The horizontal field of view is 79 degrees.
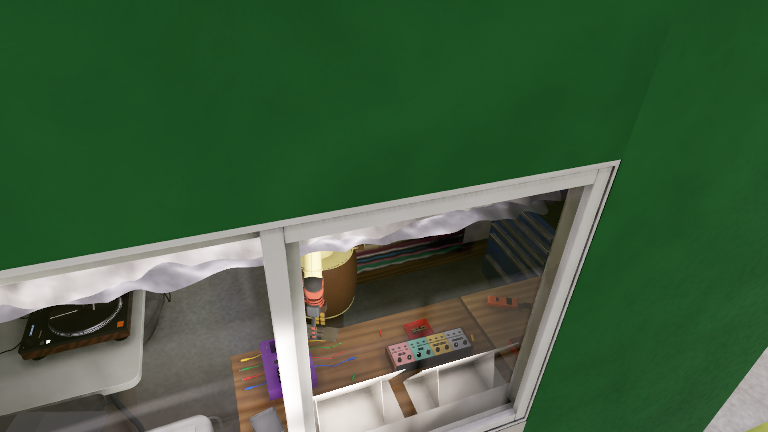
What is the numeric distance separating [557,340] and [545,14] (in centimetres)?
107.2

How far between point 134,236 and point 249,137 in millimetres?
265

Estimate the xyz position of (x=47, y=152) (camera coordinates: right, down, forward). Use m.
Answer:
(-0.492, -0.093, 0.686)

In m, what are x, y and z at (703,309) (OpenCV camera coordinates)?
(1.240, 0.363, 1.820)

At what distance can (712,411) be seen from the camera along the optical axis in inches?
103.19

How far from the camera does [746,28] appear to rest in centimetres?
106.0

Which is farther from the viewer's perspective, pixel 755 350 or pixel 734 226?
pixel 755 350

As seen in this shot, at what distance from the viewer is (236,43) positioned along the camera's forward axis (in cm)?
69.6

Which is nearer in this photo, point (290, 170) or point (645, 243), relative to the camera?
point (290, 170)

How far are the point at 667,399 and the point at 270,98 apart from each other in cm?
239.0

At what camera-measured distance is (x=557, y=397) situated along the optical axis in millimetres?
1785

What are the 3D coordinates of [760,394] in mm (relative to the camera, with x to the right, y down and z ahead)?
(2443, 1158, 3044)

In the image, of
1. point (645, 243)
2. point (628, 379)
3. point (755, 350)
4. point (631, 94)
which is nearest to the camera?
point (631, 94)

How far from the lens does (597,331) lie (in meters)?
1.607

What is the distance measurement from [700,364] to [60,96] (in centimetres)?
255.4

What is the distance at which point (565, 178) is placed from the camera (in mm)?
1130

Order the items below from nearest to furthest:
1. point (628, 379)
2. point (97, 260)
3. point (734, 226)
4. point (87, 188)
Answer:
point (87, 188), point (97, 260), point (734, 226), point (628, 379)

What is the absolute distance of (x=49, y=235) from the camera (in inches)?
29.68

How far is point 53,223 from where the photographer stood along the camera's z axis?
0.746 metres

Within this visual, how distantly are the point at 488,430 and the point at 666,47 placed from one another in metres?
1.392

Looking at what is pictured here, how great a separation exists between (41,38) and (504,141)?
0.798m

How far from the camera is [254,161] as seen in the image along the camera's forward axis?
2.659ft

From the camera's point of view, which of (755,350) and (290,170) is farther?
(755,350)
